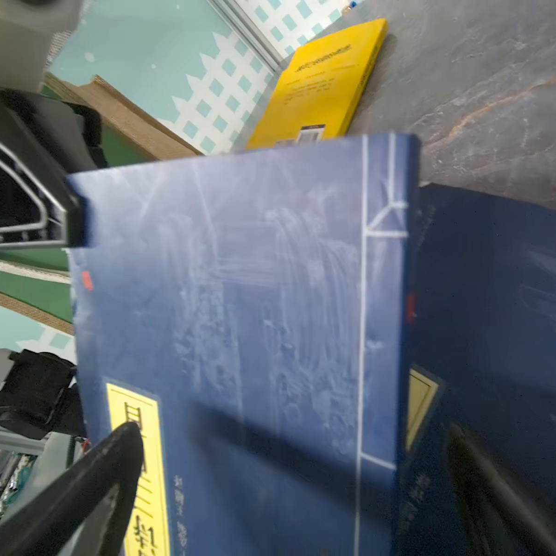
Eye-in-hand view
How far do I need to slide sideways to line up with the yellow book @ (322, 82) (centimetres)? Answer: right: 3.1 cm
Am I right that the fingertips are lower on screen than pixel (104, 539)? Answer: no
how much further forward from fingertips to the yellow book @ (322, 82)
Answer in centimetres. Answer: 38.2 cm
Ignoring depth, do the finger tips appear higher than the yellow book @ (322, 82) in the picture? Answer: no
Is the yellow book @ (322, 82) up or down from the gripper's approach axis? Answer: up
